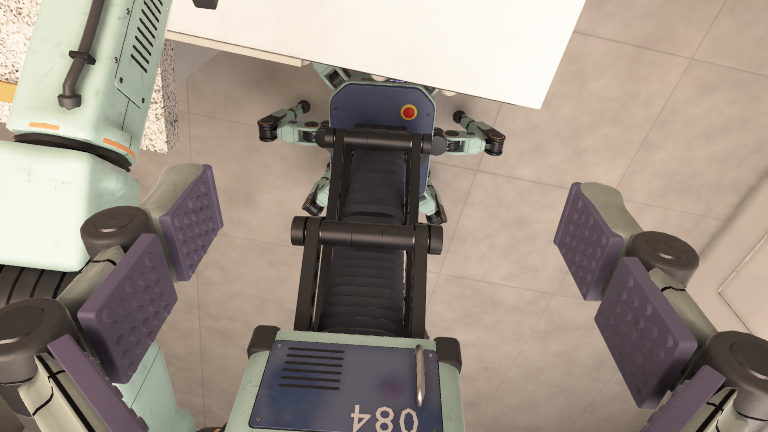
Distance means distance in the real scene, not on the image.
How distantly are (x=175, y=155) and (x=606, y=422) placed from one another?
107.97 inches

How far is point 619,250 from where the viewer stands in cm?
11.2

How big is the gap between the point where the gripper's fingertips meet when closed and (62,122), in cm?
25.0

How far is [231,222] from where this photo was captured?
1.930m

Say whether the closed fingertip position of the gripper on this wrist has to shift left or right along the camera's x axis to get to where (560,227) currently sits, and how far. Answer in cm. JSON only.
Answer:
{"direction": "right", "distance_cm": 5.3}

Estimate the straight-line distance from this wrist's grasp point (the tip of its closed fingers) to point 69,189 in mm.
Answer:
239

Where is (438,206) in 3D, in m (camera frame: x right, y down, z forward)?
(0.191, -0.033, 1.574)

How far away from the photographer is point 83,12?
294mm

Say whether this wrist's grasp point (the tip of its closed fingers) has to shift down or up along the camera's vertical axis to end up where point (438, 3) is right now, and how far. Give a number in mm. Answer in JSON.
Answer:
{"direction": "up", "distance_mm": 294}

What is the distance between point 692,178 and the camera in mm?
1719

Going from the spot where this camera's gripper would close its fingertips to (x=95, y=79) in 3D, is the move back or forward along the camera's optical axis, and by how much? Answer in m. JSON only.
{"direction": "forward", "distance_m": 0.146}

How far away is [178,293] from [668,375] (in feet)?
7.802

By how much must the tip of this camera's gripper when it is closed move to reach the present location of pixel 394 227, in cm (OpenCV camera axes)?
(1.6, 2.4, 62.8)

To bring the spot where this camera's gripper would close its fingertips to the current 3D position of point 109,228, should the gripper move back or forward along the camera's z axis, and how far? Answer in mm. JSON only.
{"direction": "back", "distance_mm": 37}

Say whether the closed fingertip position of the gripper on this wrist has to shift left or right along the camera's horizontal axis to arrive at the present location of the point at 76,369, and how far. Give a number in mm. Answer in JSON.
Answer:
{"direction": "left", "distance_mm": 53}

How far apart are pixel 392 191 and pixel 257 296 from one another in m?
1.364

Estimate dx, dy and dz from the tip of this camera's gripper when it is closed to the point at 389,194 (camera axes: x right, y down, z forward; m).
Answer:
(0.011, -0.046, 0.917)

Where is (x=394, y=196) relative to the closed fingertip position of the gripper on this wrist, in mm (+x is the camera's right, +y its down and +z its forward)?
(22, -41, 901)

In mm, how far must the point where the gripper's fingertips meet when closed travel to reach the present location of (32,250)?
263

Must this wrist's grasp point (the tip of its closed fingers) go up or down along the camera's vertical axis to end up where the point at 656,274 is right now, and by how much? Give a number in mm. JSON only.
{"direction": "down", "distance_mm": 17}
